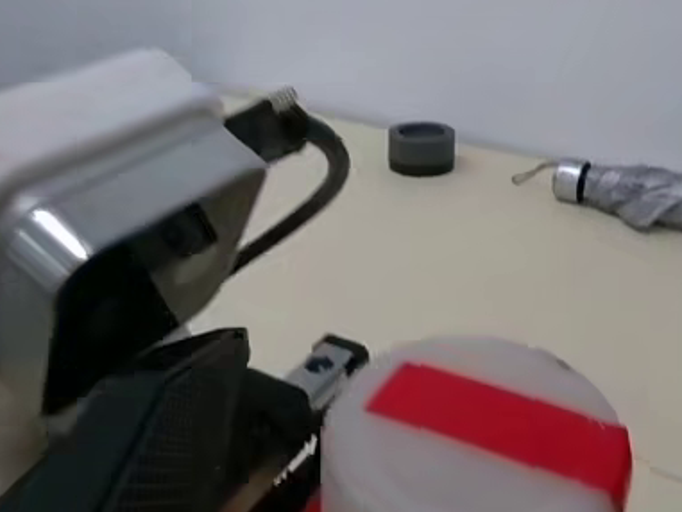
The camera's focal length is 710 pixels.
Estimate the real-world distance between point (43, 321) and point (36, 366). (Unit: centimetres)
Answer:
1.2cm.
How far away does point (25, 162) sit from the point where this was shot? (Unit: centimetres)
Answer:
10.6cm.
Need depth of point (242, 154) from the camera. (Unit: centimetres)
Answer:
12.8cm.
Give the depth of point (43, 321) relative to the camera. (Unit: centimetres)
Answer:
10.8cm.
Distance of point (36, 366) from the lens? (Unit: centimetres)
Answer:
11.5cm.
How much distance separates the camera from point (135, 212)? (Unit: centimetres)
Answer:
11.1cm.
camera to point (74, 131) longer than camera to point (577, 133)?
Answer:
No.
